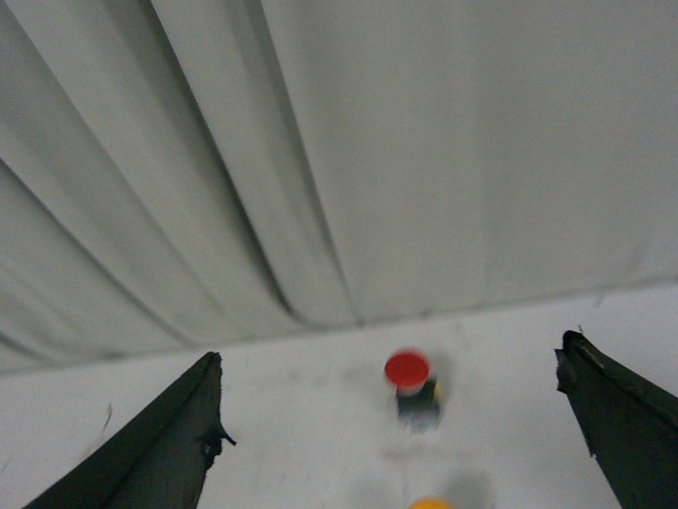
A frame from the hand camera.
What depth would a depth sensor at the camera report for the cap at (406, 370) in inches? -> ~13.8 inches.
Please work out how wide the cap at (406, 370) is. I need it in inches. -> ~1.4 inches.
